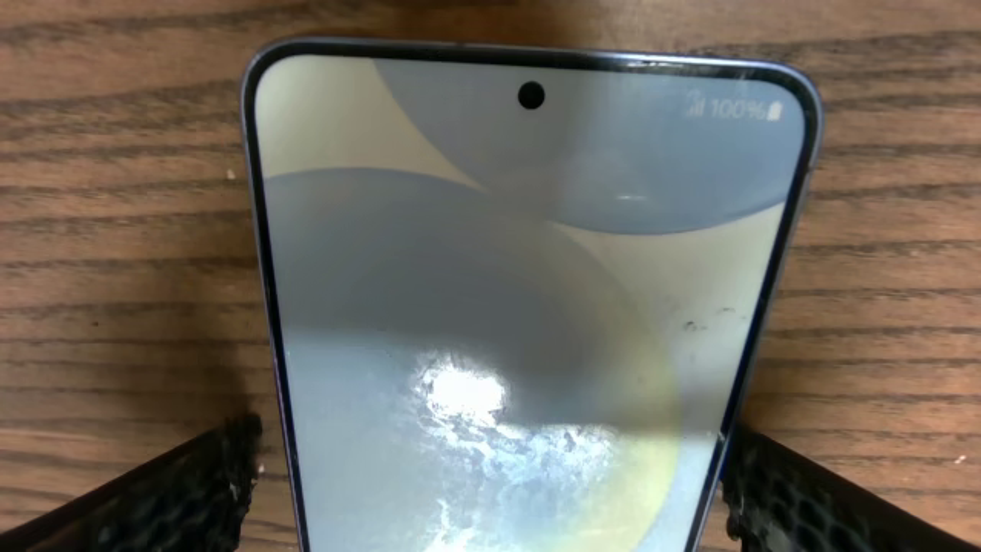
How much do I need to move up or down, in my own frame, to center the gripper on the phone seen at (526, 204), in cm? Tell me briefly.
Move 5.0cm up.

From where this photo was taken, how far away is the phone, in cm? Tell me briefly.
It's about 7.2cm away.

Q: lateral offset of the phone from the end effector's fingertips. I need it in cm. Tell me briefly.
Close to 0.6cm to the right.

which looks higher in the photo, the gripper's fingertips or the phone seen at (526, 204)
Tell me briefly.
The phone seen at (526, 204) is higher in the photo.

